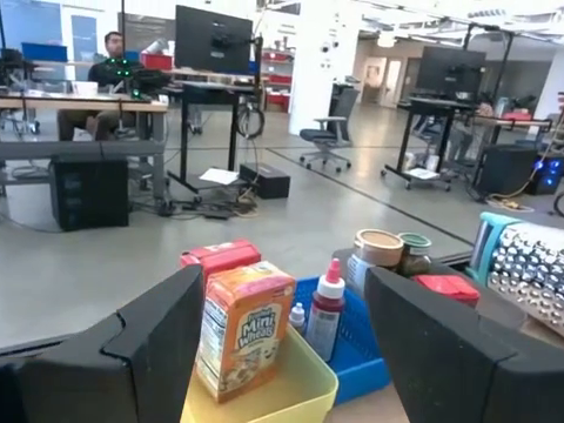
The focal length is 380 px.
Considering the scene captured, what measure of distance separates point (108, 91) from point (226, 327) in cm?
278.8

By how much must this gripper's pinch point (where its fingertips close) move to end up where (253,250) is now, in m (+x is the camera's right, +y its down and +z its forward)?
(-0.031, 0.020, 0.277)

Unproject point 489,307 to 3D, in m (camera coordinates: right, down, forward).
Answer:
(0.238, 0.111, 0.457)

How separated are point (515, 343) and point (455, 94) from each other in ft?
13.797

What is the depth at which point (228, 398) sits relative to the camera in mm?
355

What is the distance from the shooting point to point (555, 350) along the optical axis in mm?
65

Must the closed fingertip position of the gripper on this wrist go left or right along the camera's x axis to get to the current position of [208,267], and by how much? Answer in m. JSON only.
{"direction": "left", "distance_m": 0.070}

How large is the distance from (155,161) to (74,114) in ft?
2.204

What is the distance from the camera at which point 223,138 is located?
5.093 meters

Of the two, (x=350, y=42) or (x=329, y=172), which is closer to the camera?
(x=329, y=172)

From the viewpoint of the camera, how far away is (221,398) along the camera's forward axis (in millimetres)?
349

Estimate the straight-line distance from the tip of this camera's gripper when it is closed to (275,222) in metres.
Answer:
2.869

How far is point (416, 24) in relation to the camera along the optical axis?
5.355 metres

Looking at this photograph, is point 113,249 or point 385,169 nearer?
point 113,249

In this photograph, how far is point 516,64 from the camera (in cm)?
521.5

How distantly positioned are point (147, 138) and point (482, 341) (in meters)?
2.978

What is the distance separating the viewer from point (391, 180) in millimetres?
4445

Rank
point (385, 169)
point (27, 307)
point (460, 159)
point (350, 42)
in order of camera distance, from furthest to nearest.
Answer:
point (350, 42)
point (385, 169)
point (460, 159)
point (27, 307)

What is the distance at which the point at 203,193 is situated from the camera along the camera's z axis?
3383 millimetres

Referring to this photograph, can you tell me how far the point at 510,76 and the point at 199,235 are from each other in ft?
16.057

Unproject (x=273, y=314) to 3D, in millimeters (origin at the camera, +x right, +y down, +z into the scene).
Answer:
(-9, 95, 352)

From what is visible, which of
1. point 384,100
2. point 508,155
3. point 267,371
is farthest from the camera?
point 384,100

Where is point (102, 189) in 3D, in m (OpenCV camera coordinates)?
(-1.196, -0.145, 2.443)

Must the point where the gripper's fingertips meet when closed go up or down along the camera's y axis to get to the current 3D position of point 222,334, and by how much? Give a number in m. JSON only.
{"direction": "down", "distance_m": 0.085}

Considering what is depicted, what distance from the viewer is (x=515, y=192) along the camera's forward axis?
401.2cm

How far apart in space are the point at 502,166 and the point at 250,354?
13.708 feet

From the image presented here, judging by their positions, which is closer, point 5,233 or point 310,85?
point 5,233
